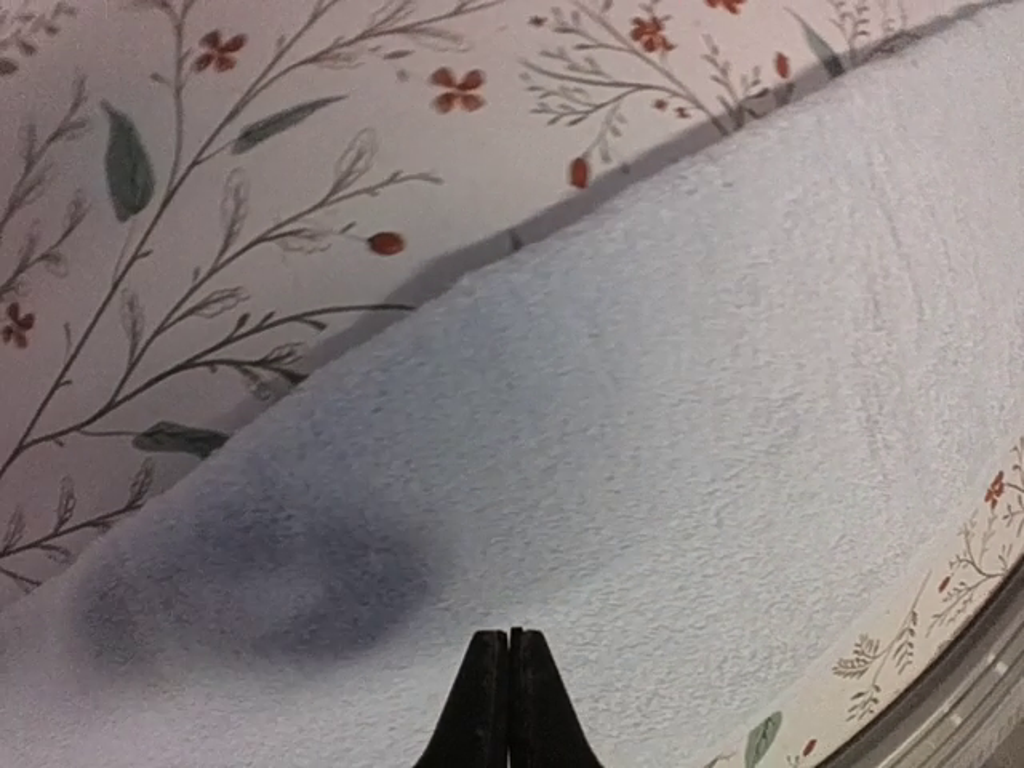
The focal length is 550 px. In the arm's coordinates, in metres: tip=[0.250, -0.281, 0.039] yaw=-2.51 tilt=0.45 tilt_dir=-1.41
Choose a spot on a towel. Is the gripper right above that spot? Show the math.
Towel: at (680, 431)
Going straight down, the gripper lands at: (480, 584)
Offset right in the picture ≈ 0.052 m
Offset up in the picture ≈ 0.035 m
Picture right, in the arm's axes = (cos(yaw), sin(yaw)) = (cos(-2.51), sin(-2.51)) = (-0.807, -0.590)
Picture up, in the arm's axes = (-sin(yaw), cos(yaw)) = (0.590, -0.807)
Move = offset right * picture right + offset up * picture up = 0.052 * (-0.807, -0.590) + 0.035 * (0.590, -0.807) = (-0.021, -0.059) m
Target = tip + move = (0.250, -0.281) + (-0.021, -0.059) = (0.229, -0.340) m
Distance to move = sqrt((-0.021)^2 + (-0.059)^2) = 0.063 m
Lined up (within 0.02 m)? 0.063 >= 0.02, so no
